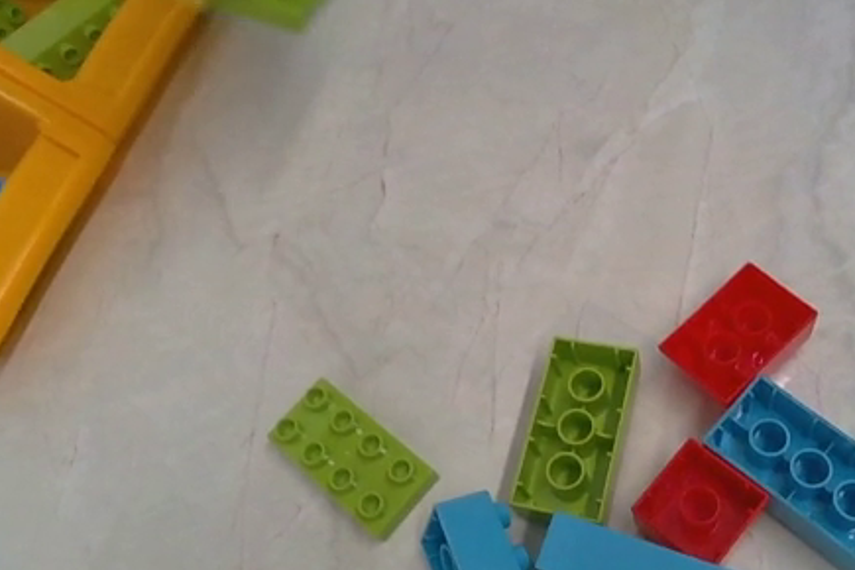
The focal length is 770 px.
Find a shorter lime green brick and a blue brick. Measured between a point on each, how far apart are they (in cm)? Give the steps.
Shorter lime green brick: pixel (354, 460), depth ≈ 28.7 cm
Blue brick: pixel (848, 502), depth ≈ 24.6 cm
Gap across the image ≈ 16.7 cm
Depth gap = 28.7 - 24.6 = 4.1 cm
Distance = √(gap across the image² + depth gap²) = √(16.7² + 4.1²) = 17.2 cm
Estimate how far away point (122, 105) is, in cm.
36.7
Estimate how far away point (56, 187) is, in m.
0.344
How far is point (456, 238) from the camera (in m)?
0.336
